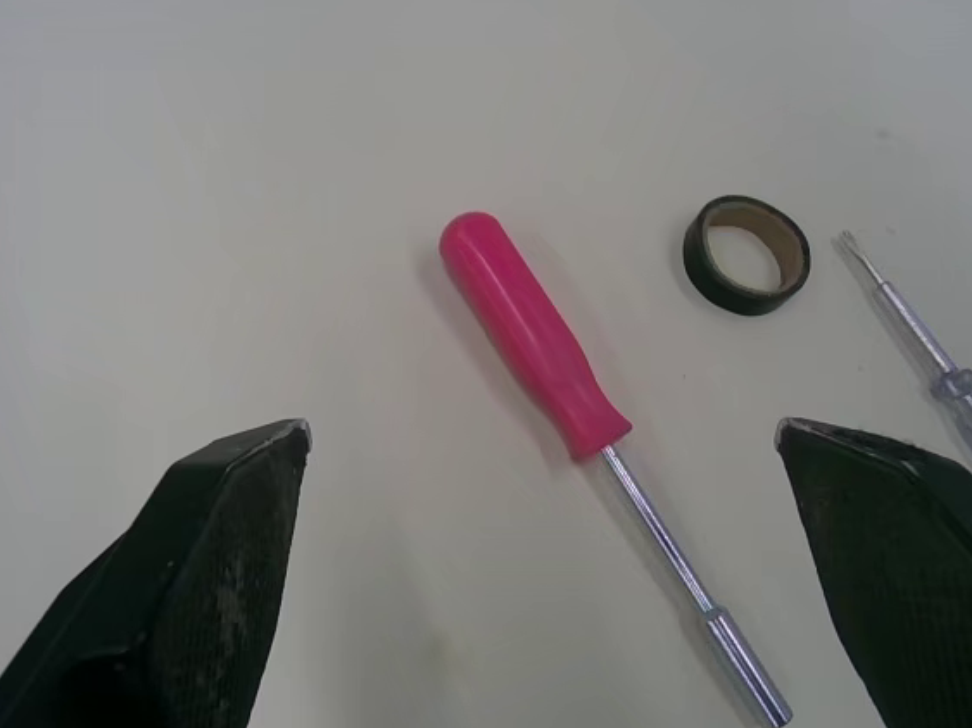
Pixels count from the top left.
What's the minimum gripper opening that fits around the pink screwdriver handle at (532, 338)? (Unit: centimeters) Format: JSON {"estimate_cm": 2}
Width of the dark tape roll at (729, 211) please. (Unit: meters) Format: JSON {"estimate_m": 0.04}
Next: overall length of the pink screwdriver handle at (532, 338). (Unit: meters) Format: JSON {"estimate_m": 0.09}
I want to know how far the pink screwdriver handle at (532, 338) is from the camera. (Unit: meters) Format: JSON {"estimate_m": 0.20}
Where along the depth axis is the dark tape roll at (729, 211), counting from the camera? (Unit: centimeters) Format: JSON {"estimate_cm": 24}
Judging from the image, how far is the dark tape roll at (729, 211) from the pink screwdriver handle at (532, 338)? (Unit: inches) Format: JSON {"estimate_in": 4}
